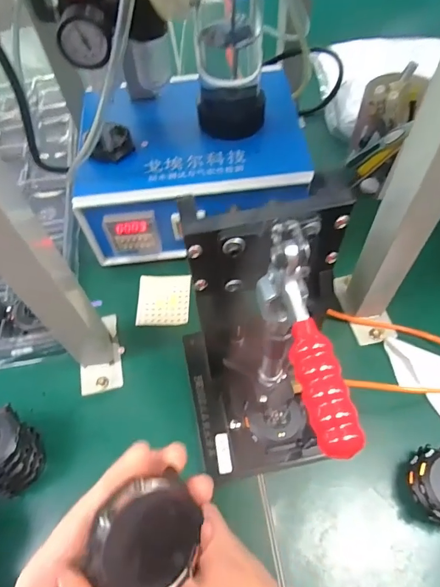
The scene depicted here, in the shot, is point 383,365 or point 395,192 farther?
point 383,365

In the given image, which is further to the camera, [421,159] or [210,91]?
[210,91]

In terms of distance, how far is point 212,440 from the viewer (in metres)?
0.358

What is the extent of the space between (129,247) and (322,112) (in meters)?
0.348

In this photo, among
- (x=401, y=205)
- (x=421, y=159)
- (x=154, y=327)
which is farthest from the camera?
(x=154, y=327)

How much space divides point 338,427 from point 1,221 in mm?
205

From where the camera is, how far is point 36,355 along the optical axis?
41.1 cm

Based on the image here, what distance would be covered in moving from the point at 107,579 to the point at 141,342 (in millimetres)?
279

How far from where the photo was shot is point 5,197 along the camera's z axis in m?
0.241

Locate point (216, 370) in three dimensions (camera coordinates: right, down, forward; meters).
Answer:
(-0.003, 0.070, 0.386)

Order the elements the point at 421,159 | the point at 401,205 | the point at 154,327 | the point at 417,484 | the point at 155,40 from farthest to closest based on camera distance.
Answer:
the point at 154,327, the point at 155,40, the point at 417,484, the point at 401,205, the point at 421,159

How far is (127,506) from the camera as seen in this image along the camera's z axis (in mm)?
173

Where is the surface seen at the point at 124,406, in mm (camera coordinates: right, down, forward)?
(-92, 109, 406)

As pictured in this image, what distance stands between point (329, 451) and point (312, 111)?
0.528 meters

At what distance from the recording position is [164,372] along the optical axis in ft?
1.388

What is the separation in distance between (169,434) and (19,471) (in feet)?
0.428

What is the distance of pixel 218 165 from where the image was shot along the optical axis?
400 millimetres

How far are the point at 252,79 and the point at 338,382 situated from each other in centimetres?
31.3

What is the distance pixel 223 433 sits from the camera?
360 millimetres

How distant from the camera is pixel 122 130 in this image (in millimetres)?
413

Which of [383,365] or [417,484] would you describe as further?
[383,365]

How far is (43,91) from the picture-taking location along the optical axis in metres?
0.622

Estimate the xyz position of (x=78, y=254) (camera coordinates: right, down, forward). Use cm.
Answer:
(-16.1, -4.4, 47.6)
